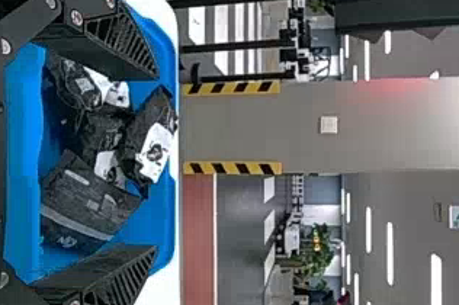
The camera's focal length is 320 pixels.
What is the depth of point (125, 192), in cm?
36.8
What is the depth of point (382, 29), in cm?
176.8
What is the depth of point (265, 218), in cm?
726.0
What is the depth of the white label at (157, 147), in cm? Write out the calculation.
True span ≈ 6.6 cm
Edge pixels: (144, 175), (166, 129)
Span in pixels = √((166 - 144)² + (175 - 129)²) = 51 px
Distance from the camera = focal length · true span / span in pixels = 320 · 6.6 / 51 = 41.4 cm
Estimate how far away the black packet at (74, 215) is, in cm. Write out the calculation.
True span ≈ 7.5 cm
Edge pixels: (56, 244), (100, 179)
Span in pixels = √((100 - 56)² + (244 - 179)²) = 78 px
Distance from the camera = focal length · true span / span in pixels = 320 · 7.5 / 78 = 30.8 cm
